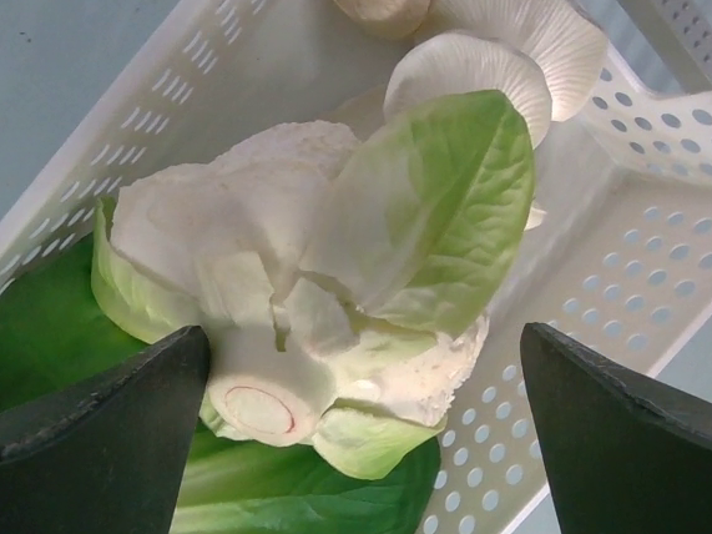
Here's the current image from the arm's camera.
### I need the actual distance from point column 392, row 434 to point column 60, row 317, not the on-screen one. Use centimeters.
11.3cm

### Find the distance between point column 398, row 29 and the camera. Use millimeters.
208mm

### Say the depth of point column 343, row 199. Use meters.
0.138m

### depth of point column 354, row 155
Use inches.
5.6in

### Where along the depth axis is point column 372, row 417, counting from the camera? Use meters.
0.151m

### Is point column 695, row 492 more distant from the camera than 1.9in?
Yes

